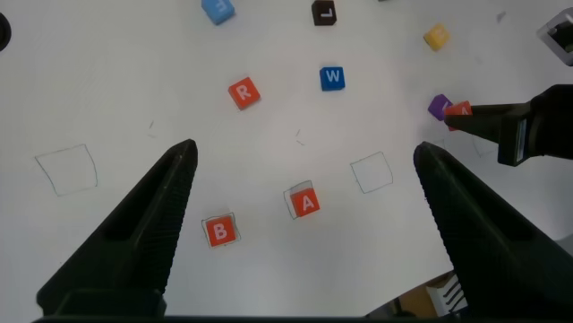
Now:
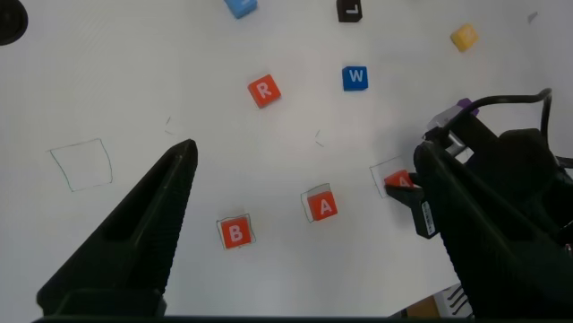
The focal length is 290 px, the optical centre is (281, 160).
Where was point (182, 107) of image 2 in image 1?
[164, 111]
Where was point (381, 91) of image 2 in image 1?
[358, 90]
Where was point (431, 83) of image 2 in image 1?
[407, 81]
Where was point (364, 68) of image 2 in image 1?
[341, 68]
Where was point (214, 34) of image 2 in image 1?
[193, 41]
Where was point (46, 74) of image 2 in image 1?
[30, 83]
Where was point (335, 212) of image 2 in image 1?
[317, 207]
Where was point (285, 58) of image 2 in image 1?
[263, 62]
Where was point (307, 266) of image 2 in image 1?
[292, 261]
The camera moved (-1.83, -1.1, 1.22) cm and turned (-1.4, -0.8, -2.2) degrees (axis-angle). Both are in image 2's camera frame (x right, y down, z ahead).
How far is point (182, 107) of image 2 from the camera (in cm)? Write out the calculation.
Same point in image 1: (164, 111)
Lens distortion: small
Corrected for the turn = (164, 111) rotated by (1.4, 0.8, 2.2) degrees = (170, 100)
Disparity in x = 170 - 182 = -12 px
Pixels from centre = 170 - 281 = -111 px
Depth = (focal length · move right - pixels from centre · move ahead) / disparity = (290 · (-1.83) - (-111) · 1.22) / (-12) = (-530.7 - (-135.42)) / (-12) = -395.28 / (-12) = 32.9 cm
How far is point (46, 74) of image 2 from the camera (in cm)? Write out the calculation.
Same point in image 1: (30, 83)
Lens distortion: small
Corrected for the turn = (30, 83) rotated by (1.4, 0.8, 2.2) degrees = (38, 67)
Disparity in x = 38 - 46 = -8 px, too small to triangulate
Depth by eye ≈ 30.3 cm
